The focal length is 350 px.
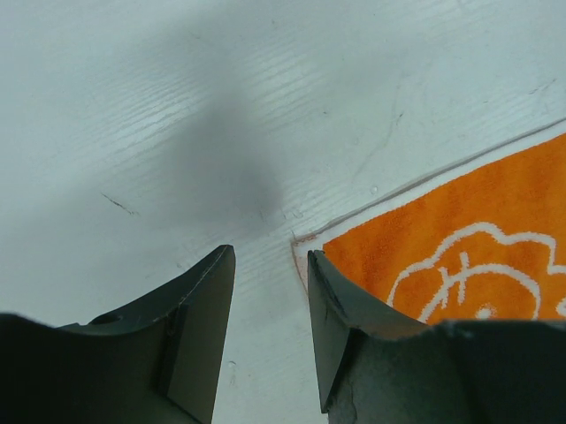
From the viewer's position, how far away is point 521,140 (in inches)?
7.45

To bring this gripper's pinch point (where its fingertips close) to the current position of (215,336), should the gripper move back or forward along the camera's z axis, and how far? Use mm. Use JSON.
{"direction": "back", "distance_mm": 35}

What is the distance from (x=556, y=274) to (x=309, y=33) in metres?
0.211

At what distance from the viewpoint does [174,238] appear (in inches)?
7.12

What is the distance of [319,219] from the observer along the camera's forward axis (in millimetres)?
189

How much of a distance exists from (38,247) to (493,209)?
0.245m

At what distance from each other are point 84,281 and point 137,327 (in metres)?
0.140

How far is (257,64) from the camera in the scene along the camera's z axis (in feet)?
0.523

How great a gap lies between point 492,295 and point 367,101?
0.146 metres

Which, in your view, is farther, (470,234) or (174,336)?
(470,234)

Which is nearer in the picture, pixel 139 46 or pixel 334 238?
pixel 139 46

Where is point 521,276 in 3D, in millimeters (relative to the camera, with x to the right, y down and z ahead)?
(149, 38, 214)

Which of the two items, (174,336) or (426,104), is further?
(426,104)

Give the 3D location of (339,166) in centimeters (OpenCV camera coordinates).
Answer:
(3.0, -2.6, 18.1)

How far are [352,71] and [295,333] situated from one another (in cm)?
15.0

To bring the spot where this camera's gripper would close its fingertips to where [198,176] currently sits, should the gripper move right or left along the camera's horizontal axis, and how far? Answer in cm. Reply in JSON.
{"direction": "left", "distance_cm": 3.6}

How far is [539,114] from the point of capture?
0.189 m

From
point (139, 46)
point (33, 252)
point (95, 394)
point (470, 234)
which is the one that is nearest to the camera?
point (95, 394)

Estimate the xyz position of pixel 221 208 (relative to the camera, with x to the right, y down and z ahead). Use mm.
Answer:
(-31, -4, 179)

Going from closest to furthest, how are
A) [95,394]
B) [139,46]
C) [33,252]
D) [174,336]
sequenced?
[95,394] < [174,336] < [139,46] < [33,252]

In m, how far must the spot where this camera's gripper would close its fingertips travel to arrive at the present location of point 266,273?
0.048

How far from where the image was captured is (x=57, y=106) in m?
0.153

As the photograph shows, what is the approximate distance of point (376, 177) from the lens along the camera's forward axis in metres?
0.186

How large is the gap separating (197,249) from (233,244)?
19mm

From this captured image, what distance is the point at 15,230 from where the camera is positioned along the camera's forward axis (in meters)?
0.167

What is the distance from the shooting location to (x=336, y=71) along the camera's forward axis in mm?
166

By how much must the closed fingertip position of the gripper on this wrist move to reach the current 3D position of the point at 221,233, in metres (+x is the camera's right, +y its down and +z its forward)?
(-0.026, -0.008, 0.034)
